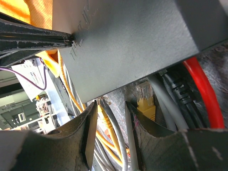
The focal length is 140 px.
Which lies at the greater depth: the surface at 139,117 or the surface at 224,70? the surface at 139,117
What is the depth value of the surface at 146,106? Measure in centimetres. about 11.6 centimetres
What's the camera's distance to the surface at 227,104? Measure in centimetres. about 7.2 centimetres
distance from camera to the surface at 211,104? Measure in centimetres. about 7.1 centimetres
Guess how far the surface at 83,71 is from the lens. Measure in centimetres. about 13.1 centimetres
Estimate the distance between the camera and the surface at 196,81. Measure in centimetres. about 7.3 centimetres
